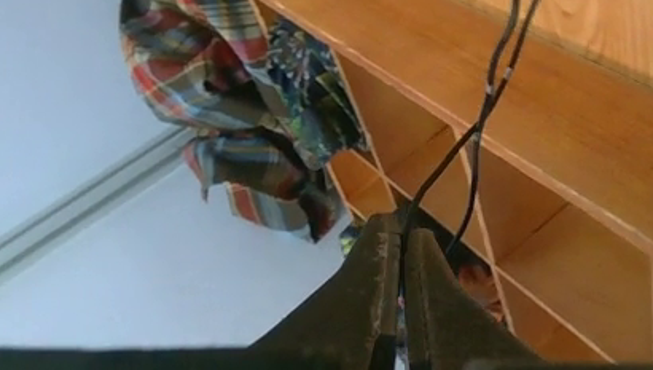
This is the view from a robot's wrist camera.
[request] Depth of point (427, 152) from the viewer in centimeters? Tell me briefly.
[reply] Looks like 34.0 cm.
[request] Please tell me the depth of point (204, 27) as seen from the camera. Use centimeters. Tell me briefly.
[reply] It's 52.6 cm away.
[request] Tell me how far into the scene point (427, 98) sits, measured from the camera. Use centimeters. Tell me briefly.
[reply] About 24.3 cm from the camera.
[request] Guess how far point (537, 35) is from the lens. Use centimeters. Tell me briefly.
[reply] Looks like 24.3 cm.
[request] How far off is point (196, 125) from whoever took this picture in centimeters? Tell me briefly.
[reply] Somewhere near 55.9 cm.
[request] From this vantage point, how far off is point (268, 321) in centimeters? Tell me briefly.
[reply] I'd say 58.3 cm.
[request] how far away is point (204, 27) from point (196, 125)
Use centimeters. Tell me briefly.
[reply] About 7.9 cm, straight-line.
